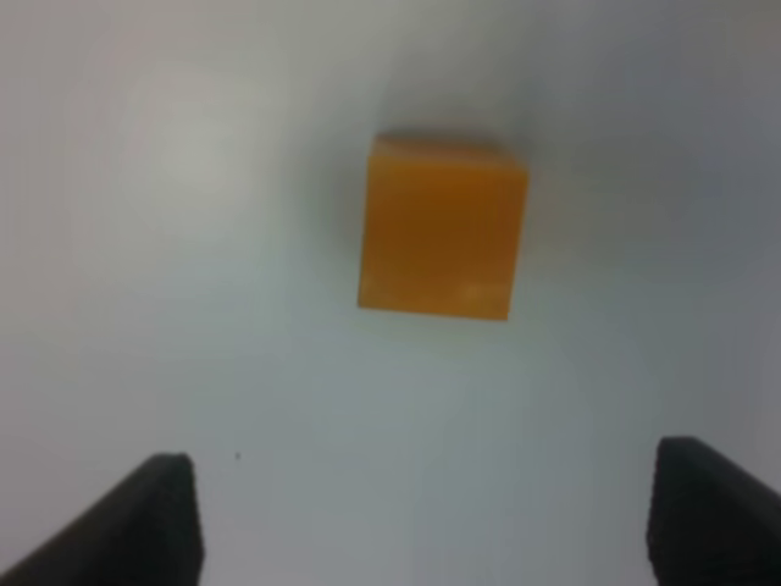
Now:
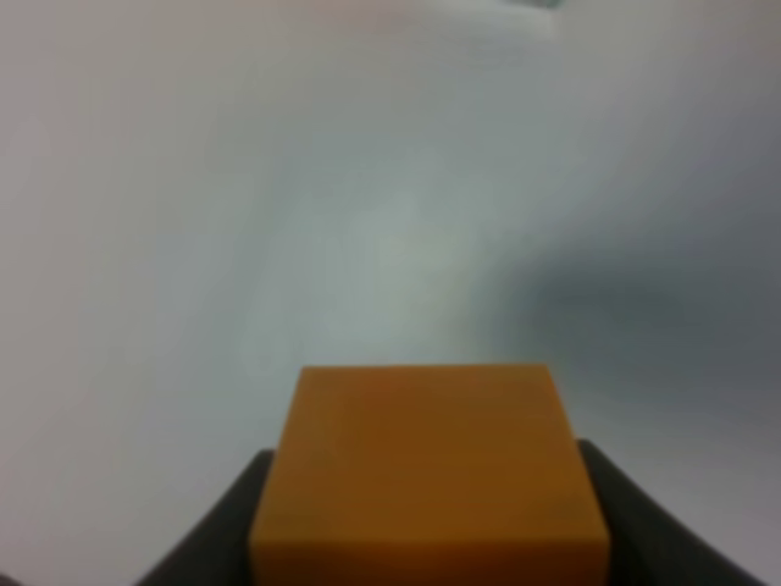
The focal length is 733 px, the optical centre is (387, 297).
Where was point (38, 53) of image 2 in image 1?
out of view
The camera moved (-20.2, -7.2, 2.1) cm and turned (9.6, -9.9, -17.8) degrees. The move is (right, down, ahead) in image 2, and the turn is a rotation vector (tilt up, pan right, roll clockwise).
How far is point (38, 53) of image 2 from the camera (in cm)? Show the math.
Match in image 1: out of view, so can't triangulate
Estimated depth ≈ 28.0 cm
